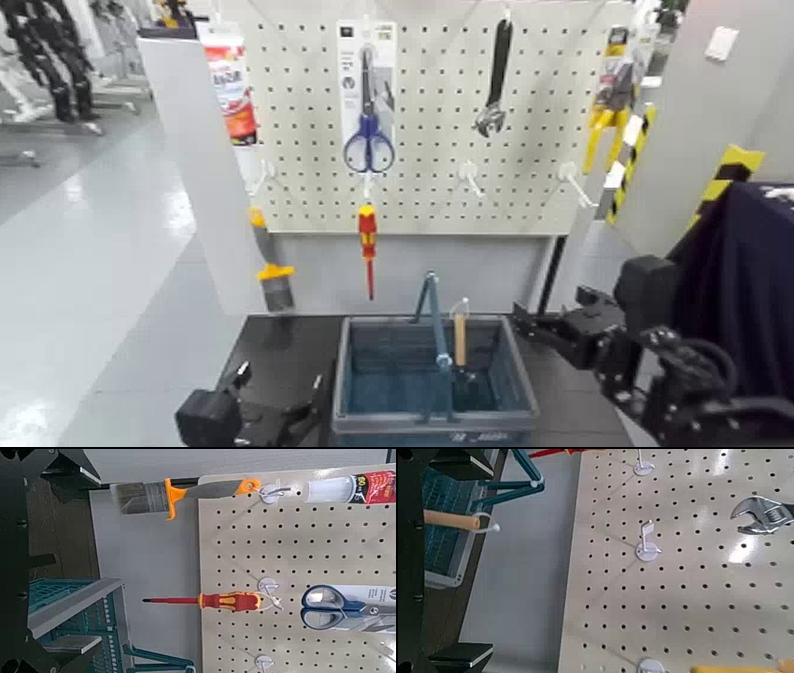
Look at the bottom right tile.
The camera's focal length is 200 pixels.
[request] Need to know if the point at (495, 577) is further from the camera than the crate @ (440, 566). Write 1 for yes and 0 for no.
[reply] 1
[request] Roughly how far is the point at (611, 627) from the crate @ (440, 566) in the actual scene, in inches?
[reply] Best guess: 10.1 in.
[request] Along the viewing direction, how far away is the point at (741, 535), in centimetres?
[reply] 29.2 cm or so.
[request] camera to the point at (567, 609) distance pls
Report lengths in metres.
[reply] Around 0.328 m.
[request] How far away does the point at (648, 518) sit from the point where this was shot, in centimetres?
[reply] Depth: 34.4 cm.
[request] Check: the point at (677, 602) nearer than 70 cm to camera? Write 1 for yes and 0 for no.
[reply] 1
